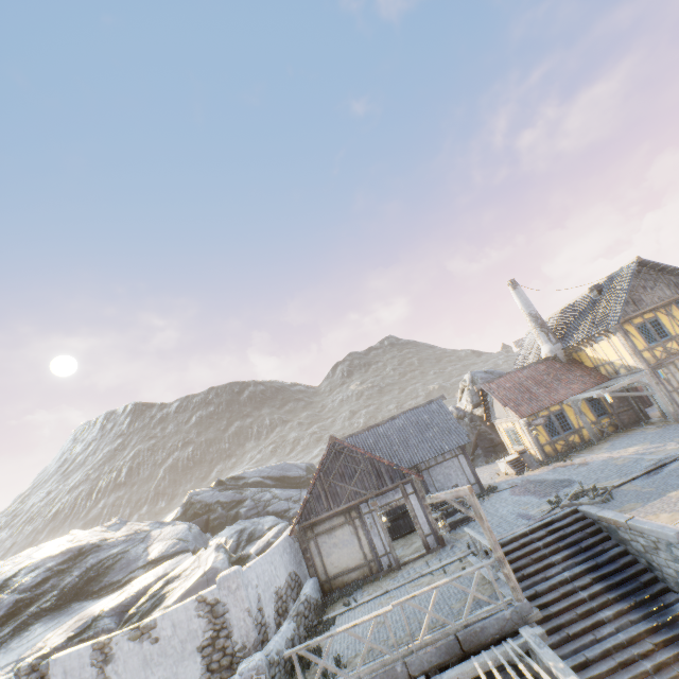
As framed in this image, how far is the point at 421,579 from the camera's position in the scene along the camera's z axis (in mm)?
12469

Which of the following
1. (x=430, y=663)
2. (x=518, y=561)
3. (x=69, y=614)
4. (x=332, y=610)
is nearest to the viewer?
(x=430, y=663)

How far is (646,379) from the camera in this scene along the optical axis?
18.9 m

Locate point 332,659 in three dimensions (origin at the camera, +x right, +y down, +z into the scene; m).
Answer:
(-0.20, 9.31, 9.88)

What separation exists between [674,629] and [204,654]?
13.0 metres

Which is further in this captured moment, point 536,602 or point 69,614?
point 69,614

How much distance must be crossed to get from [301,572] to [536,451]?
612 inches

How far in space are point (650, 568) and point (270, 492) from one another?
2720 centimetres

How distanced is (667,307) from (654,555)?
54.0 ft

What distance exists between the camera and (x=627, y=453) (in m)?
16.5

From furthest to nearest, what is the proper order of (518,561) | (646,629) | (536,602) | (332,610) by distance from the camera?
(332,610)
(518,561)
(536,602)
(646,629)

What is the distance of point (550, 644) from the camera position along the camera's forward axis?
384 inches

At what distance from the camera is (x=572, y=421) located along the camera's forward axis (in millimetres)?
21297

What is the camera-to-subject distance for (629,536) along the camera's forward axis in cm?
1086

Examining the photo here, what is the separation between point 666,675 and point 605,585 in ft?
7.17

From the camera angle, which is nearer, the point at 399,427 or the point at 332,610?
the point at 332,610

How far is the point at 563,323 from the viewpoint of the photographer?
1013 inches

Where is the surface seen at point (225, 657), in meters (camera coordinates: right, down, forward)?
(-3.27, 9.10, 9.73)

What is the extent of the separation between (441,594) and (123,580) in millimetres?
18024

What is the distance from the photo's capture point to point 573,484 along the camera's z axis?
50.9 feet

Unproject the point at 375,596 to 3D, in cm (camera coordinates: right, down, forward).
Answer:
(131, 950, 1254)

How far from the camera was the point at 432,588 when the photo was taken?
9008 millimetres

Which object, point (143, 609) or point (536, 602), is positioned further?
point (143, 609)
